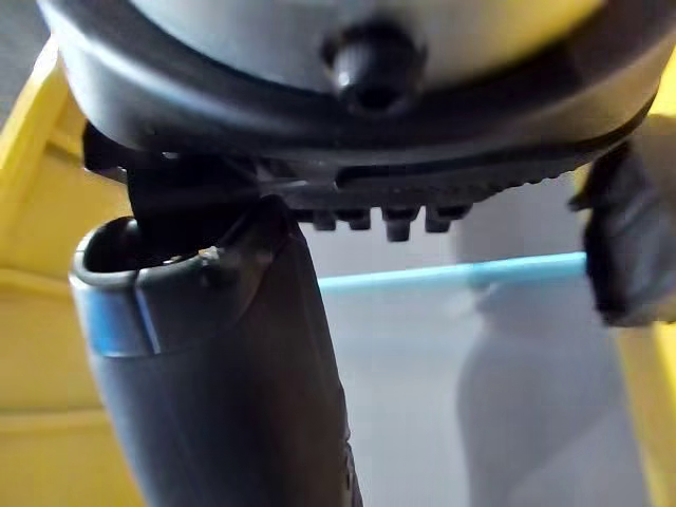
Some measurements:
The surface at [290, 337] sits 66mm from the camera.
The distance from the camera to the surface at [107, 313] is 54mm.
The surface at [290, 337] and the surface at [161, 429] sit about 30mm from each other.
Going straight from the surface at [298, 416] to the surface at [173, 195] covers 53mm.
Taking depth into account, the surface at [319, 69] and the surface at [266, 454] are 72mm apart.
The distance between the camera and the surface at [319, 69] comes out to 54mm.
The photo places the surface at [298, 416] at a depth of 69mm.
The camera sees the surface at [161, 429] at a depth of 62mm.
